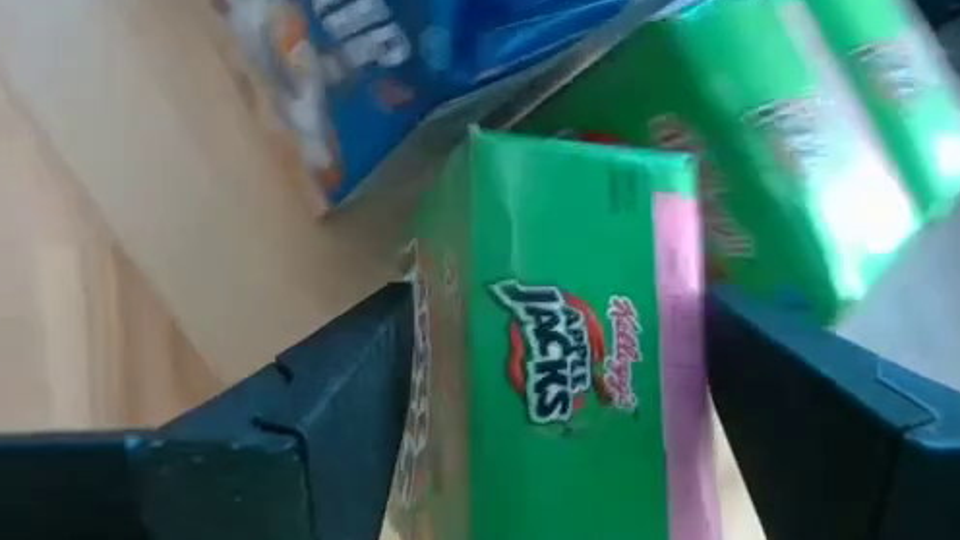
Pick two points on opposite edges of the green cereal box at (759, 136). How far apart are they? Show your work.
Physical size ≈ 7.5 cm
Opposite edges: (631, 37), (899, 245)
Size in pixels = √((899 - 631)² + (245 - 37)²) = 339 px
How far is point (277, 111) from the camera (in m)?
0.179
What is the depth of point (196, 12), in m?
0.200
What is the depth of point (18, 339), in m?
0.276
